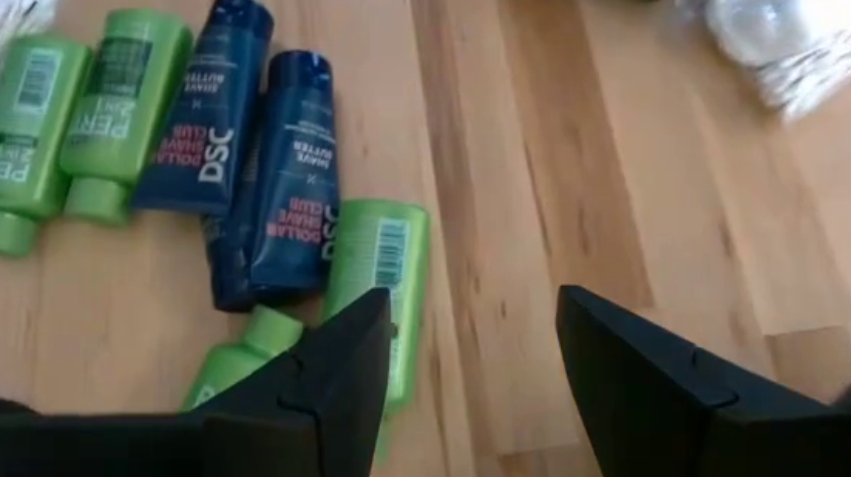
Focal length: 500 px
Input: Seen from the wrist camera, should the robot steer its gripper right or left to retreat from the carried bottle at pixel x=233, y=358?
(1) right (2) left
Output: (1) right
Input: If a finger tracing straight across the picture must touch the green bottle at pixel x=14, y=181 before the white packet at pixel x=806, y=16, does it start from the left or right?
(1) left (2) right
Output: (1) left
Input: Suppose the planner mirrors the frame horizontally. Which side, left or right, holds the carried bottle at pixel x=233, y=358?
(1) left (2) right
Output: (2) right
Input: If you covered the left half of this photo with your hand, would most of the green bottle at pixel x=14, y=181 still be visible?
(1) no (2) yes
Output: (1) no
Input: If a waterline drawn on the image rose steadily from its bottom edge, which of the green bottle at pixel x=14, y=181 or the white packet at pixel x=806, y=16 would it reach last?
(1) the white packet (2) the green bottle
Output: (1) the white packet
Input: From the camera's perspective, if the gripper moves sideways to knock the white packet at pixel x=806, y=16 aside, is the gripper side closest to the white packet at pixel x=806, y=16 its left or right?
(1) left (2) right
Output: (2) right
